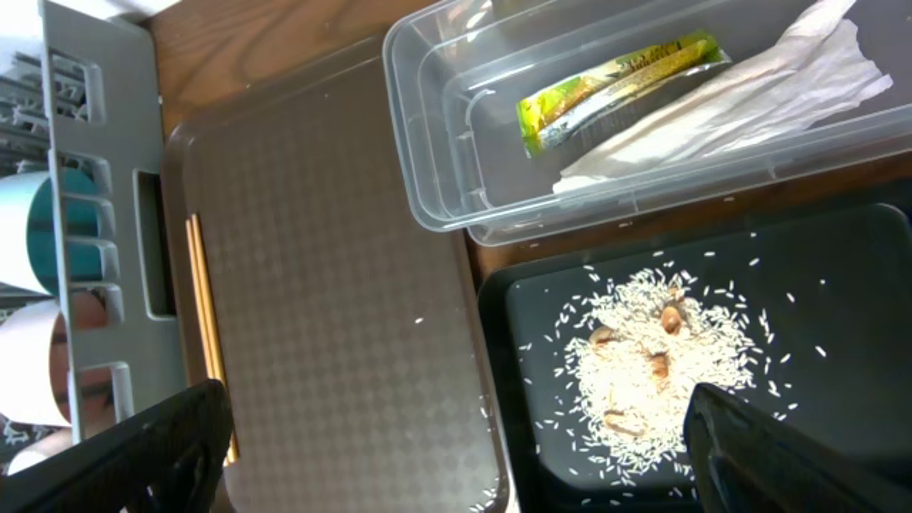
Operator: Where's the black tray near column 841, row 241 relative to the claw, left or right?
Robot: right
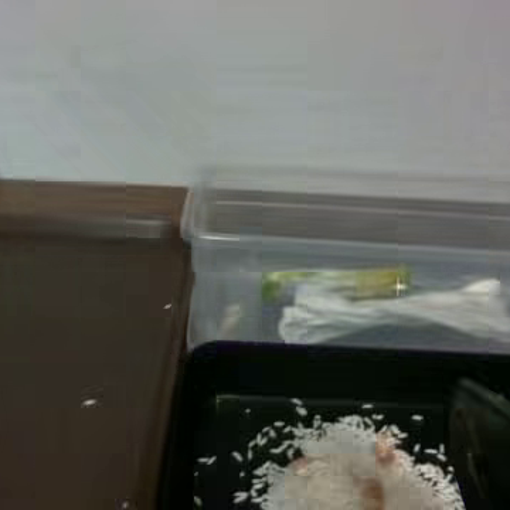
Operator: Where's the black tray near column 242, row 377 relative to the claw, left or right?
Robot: right
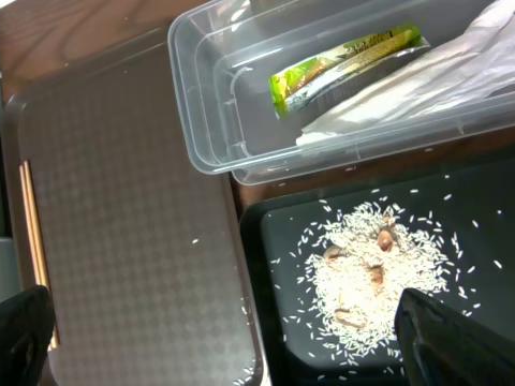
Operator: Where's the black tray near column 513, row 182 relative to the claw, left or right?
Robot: right
